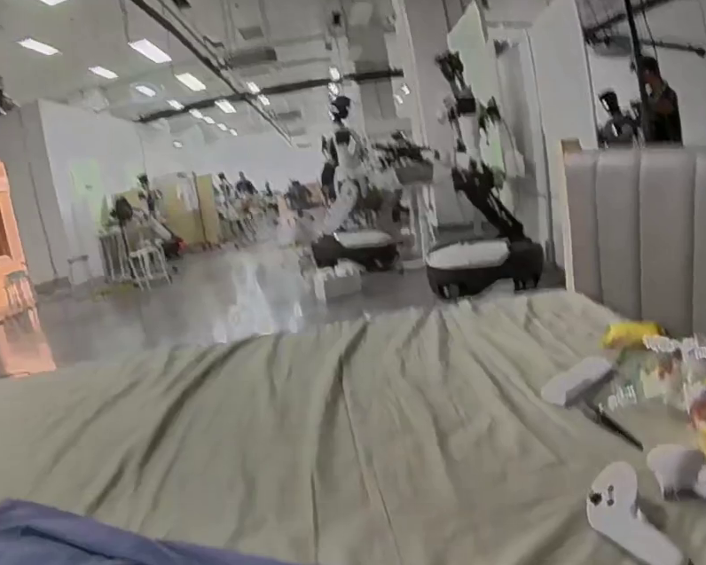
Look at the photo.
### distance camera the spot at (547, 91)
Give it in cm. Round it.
314 centimetres, roughly.

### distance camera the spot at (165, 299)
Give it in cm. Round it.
482 centimetres, roughly.

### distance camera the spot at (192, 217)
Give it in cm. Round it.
724 centimetres, roughly.

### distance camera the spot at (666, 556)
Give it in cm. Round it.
34 centimetres, roughly.

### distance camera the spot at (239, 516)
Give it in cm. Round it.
49 centimetres, roughly.

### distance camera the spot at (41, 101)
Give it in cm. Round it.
629 centimetres, roughly.

